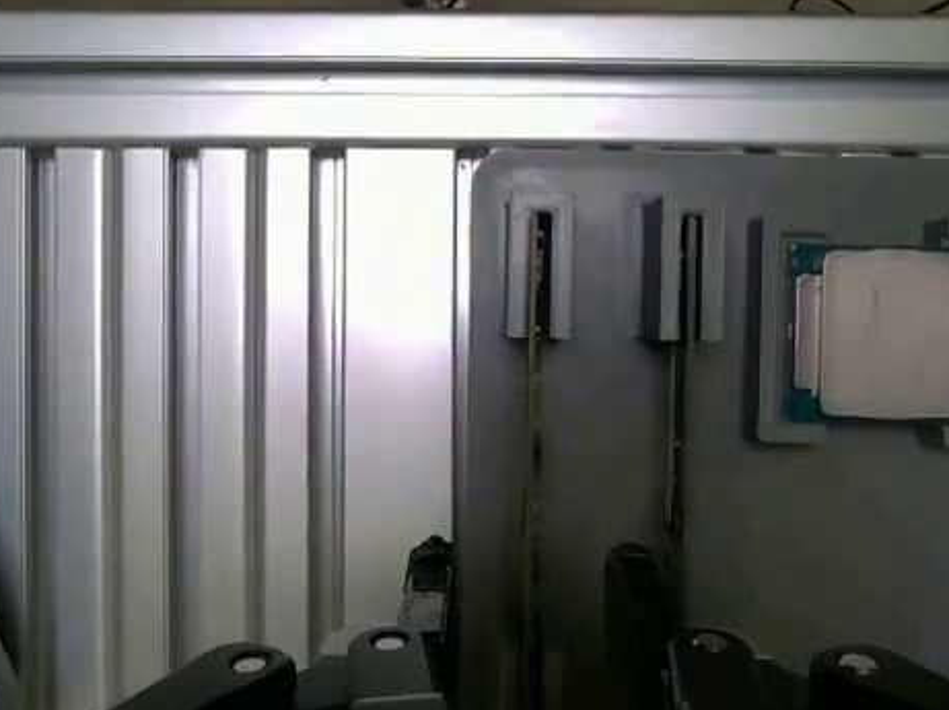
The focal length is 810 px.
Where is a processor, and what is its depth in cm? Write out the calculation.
Pixel: (888, 332)
Endpoints: (888, 421), (890, 247)
Size in the image = √((890 - 888)² + (421 - 247)²) = 174 px
True size ≈ 4.3 cm
Depth = focal length · true size / size in the image = 810 · 4.3 / 174 = 20.0 cm
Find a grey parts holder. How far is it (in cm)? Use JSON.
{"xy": [875, 591], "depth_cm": 21.3}
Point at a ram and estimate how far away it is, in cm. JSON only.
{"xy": [536, 427], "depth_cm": 21.3}
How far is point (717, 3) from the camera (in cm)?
104.8
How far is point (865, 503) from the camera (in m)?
0.213
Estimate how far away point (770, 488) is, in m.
0.213
